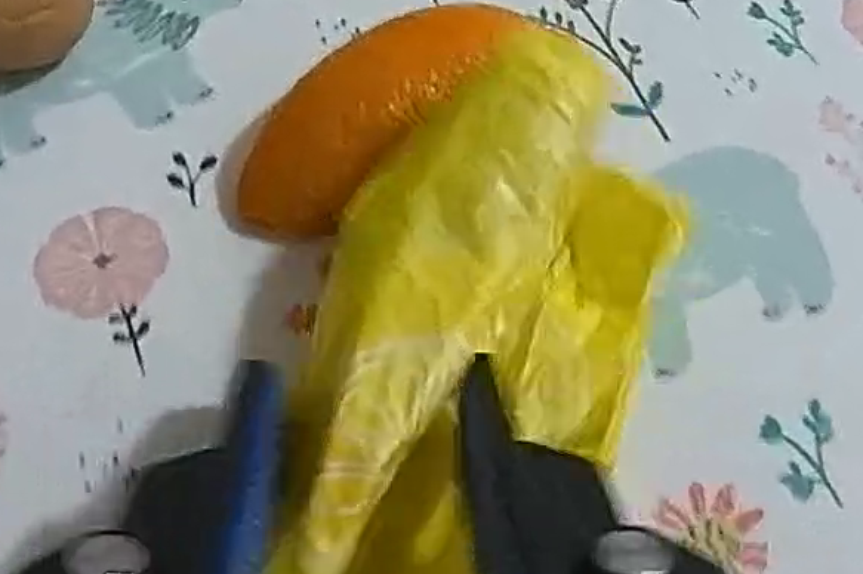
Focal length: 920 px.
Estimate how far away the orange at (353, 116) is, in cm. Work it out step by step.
True size ≈ 5.4 cm
Endpoints: (245, 230), (462, 3)
Apparent size = √((462 − 245)² + (230 − 3)²) = 314 px
Distance from the camera = focal length × true size ÷ apparent size = 920 × 5.4 ÷ 314 = 15.8 cm
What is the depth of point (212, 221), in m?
0.155
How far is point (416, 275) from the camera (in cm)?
12.0
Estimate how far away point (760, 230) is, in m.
0.158
